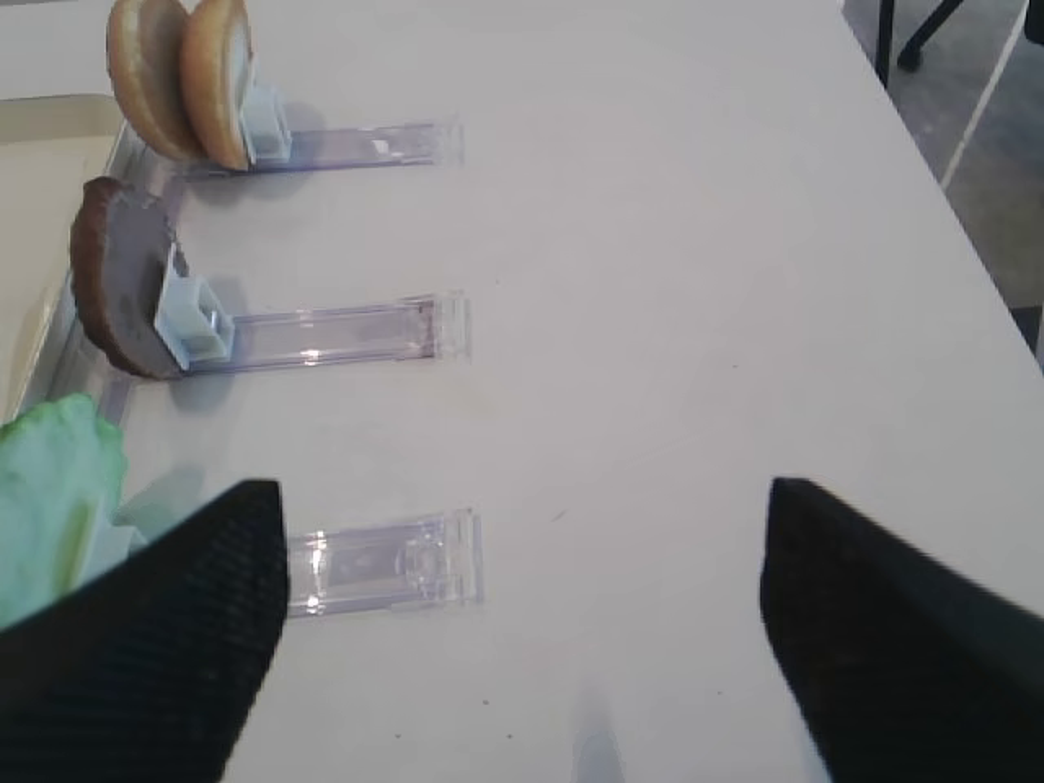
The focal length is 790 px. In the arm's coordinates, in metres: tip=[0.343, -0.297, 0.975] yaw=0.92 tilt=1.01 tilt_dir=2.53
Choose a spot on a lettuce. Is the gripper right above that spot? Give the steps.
Lettuce: pixel (57, 490)
Going straight down, the gripper lands at: (549, 772)
Offset right in the picture ≈ -0.171 m
Offset up in the picture ≈ 0.081 m
Picture right, in the arm's axes = (cos(yaw), sin(yaw)) = (cos(0.92), sin(0.92)) = (0.606, 0.796)
Picture up, in the arm's axes = (-sin(yaw), cos(yaw)) = (-0.796, 0.606)
Move = offset right * picture right + offset up * picture up = -0.171 * (0.606, 0.796) + 0.081 * (-0.796, 0.606) = (-0.168, -0.087) m
Target = tip + move = (0.343, -0.297) + (-0.168, -0.087) = (0.175, -0.384) m
Length of the move = sqrt((-0.168)^2 + (-0.087)^2) = 0.189 m
Lined up (within 0.02 m)? 0.189 >= 0.02, so no
